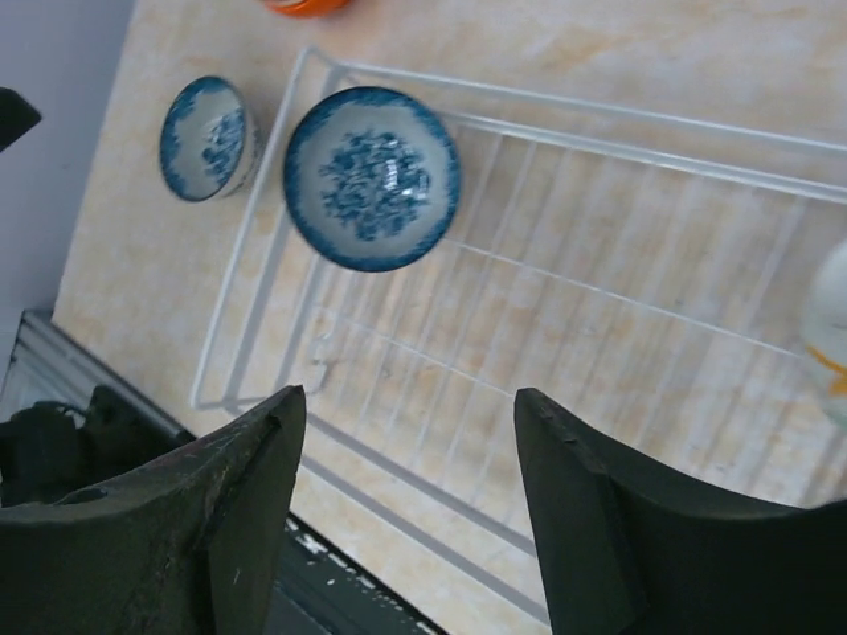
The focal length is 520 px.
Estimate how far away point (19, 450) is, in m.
0.462
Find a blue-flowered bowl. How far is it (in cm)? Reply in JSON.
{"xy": [372, 175], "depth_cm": 38.2}
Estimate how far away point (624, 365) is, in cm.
35.8
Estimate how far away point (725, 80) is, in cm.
33.3
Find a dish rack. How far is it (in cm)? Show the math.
Pixel: (625, 263)
Opposite edges: (501, 538), (581, 101)
Apparent span = √((581 − 501)² + (538 − 101)²) = 444 px
Physical span ≈ 33.2 cm
Distance = focal length × physical span / apparent span = 520 × 33.2 / 444 = 38.9 cm
